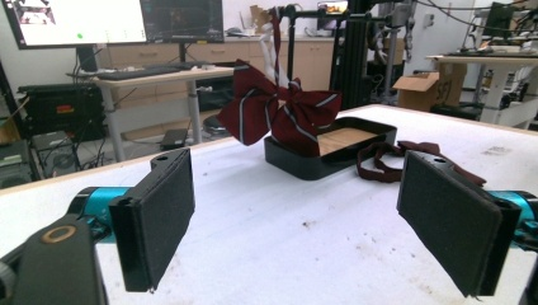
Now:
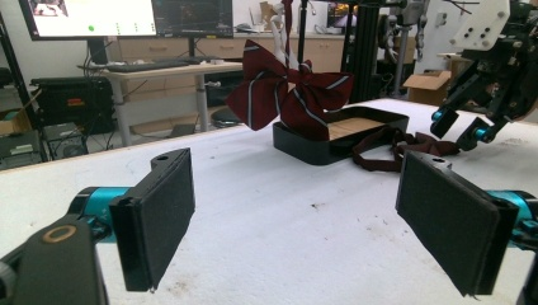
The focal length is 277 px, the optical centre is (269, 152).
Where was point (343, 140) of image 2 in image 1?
[333, 154]
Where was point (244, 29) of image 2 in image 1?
[234, 33]
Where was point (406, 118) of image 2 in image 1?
[394, 130]
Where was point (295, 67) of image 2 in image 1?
[284, 85]
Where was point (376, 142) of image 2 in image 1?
[366, 156]
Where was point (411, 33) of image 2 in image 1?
[400, 35]
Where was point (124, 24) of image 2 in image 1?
[114, 31]
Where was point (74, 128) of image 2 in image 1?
[64, 137]
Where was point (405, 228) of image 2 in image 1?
[393, 244]
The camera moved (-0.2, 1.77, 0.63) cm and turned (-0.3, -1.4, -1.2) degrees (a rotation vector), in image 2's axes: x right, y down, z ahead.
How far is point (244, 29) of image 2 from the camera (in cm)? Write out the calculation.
Match in image 1: (234, 33)
Lens distortion: small
With the camera's turn undone = (234, 33) rotated by (0.3, 1.4, 1.2) degrees = (243, 31)
Shift in y = 31 - 29 = 2 px, too small to triangulate
Depth by eye ≈ 278.3 cm
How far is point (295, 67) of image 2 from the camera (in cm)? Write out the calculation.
Match in image 1: (284, 85)
Lens distortion: small
With the camera's turn undone = (284, 85) rotated by (0.3, 1.4, 1.2) degrees = (292, 84)
Shift in y = 84 - 67 = 17 px
Pixels from centre = 84 - 152 = -68 px
Depth = (focal length × move down - pixels from centre × move ahead) / shift = (277 × 1.77 - (-68) × 0.63) / 17 = (490.29 - (-42.84)) / 17 = 533.13 / 17 = 31.4 cm
